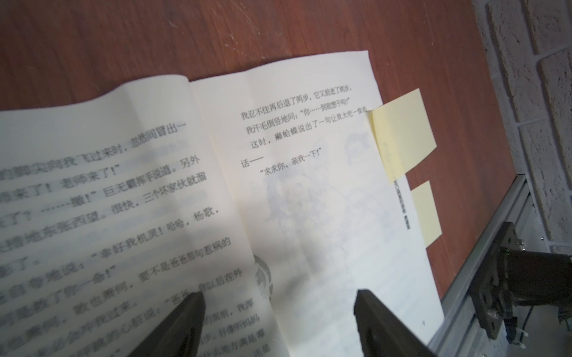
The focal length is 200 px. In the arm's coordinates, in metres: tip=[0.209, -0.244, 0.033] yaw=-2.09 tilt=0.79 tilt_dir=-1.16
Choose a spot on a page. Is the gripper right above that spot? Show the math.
Page: pixel (330, 220)
Where the gripper would land: (260, 278)
Offset right in the picture: about 0.053 m
Offset up in the picture: about 0.030 m
Picture right, in the arm's axes = (cos(yaw), sin(yaw)) = (cos(-2.09), sin(-2.09)) = (-0.496, -0.868)
Picture up, in the arm's axes = (-sin(yaw), cos(yaw)) = (0.868, -0.496)
Move = offset right * picture right + offset up * picture up = 0.053 * (-0.496, -0.868) + 0.030 * (0.868, -0.496) = (0.000, -0.061) m
Target = tip + move = (0.209, -0.244) + (0.000, -0.061) = (0.209, -0.305) m
Distance to move = sqrt(0.000^2 + (-0.061)^2) = 0.061 m
Lined up (within 0.02 m)? 0.061 >= 0.02, so no
